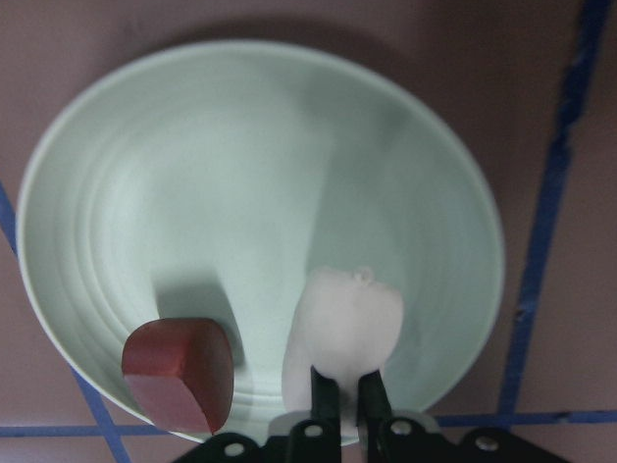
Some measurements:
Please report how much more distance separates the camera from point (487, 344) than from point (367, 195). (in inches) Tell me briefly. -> Approximately 1.8 in.
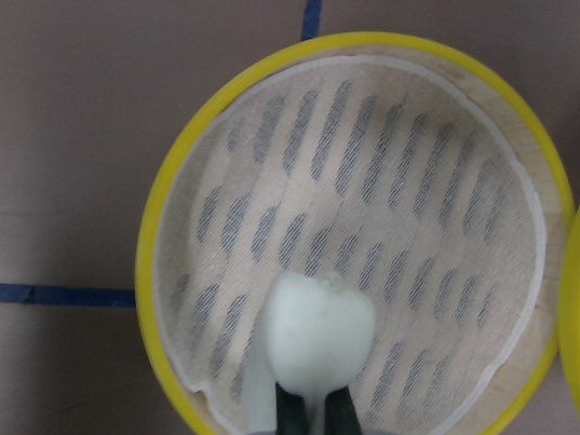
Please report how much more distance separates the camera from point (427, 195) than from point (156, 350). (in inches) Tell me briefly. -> Approximately 1.7 in.
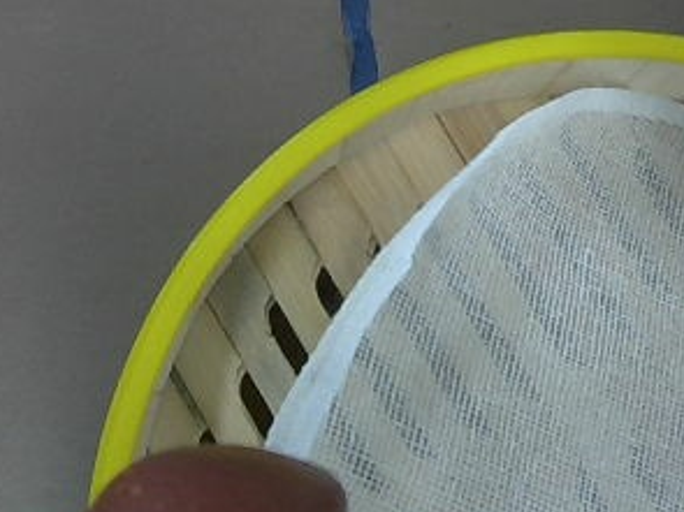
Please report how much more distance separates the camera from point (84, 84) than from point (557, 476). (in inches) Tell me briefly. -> Approximately 3.8 in.
